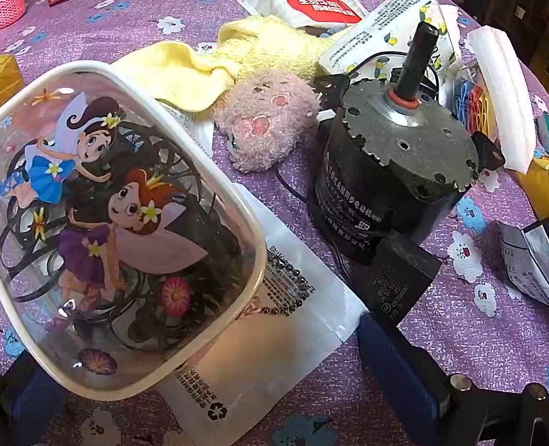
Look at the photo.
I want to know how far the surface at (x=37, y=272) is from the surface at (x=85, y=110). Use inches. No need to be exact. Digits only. 2
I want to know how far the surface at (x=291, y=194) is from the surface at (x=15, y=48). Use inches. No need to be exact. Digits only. 12
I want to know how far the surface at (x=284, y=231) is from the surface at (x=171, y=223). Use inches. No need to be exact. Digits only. 2
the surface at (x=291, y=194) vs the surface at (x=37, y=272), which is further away surface at (x=291, y=194)
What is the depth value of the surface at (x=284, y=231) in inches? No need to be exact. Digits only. 5
